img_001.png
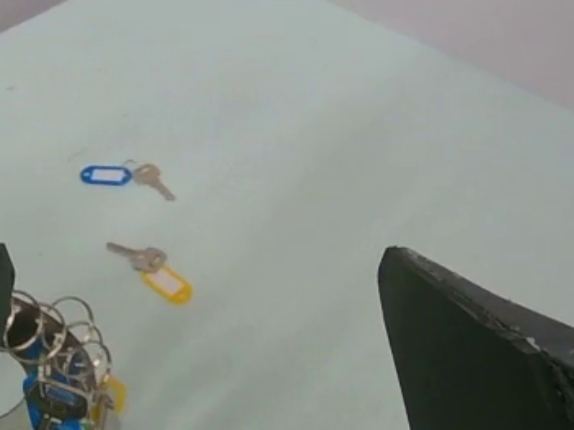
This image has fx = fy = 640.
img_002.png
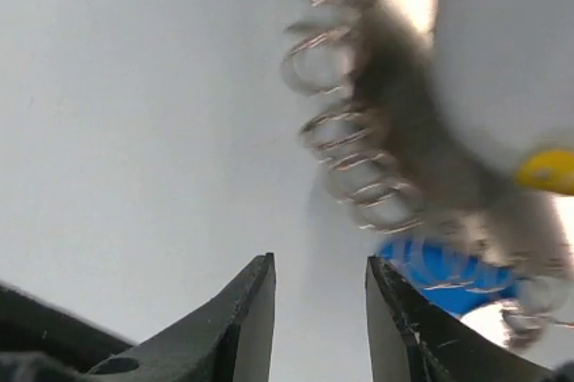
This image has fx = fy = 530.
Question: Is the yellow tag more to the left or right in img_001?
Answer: left

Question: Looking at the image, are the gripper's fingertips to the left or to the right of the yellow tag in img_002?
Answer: left

